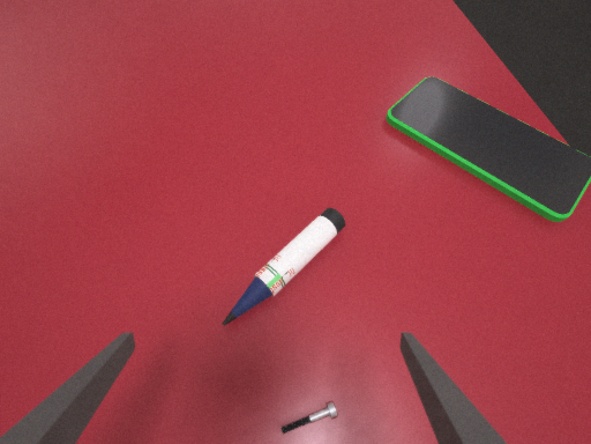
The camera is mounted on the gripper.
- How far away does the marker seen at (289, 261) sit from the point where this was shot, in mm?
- Around 189 millimetres.
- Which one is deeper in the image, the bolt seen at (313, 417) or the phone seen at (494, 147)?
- The phone is the farther one.
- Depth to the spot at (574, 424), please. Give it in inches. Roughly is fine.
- Close to 7 inches.
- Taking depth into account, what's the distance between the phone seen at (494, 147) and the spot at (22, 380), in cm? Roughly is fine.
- They're about 33 centimetres apart.
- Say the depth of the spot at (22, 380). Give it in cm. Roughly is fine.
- 17 centimetres, roughly.
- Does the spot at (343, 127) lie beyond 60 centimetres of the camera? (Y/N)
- N.
